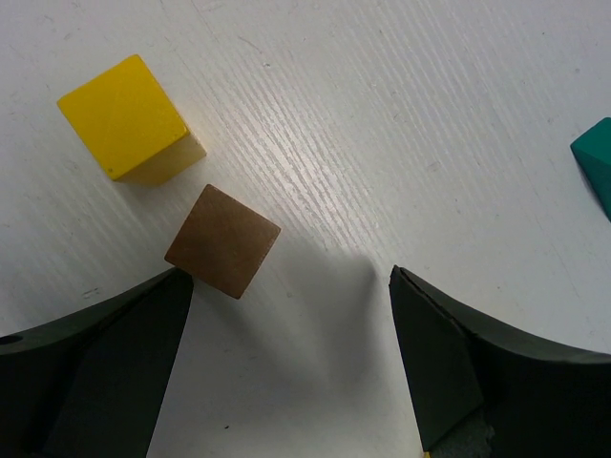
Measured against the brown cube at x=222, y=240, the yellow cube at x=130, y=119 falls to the left in the image.
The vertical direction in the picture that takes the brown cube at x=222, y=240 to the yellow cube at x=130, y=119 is up.
